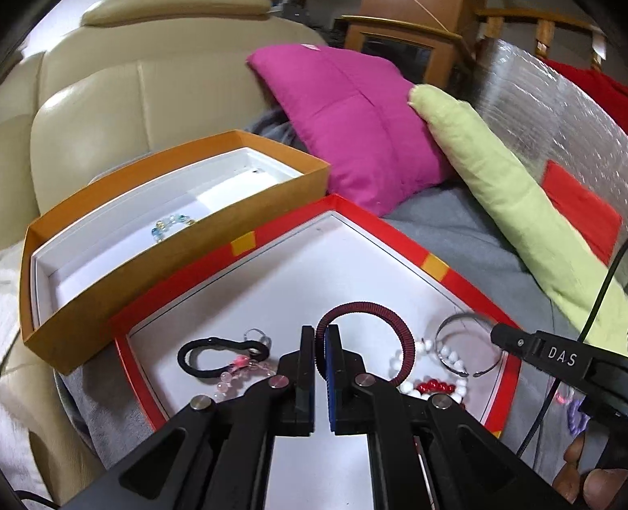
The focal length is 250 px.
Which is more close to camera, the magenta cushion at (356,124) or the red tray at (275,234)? the red tray
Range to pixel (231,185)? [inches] ~12.2 in
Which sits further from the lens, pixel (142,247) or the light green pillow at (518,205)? the light green pillow at (518,205)
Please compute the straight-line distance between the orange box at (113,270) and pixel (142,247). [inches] ~3.8 in
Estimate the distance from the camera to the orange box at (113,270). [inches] ~5.2 in
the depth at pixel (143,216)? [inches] ~9.9 in
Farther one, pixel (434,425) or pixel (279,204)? pixel (279,204)
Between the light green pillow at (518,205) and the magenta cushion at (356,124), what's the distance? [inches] ~10.9 in
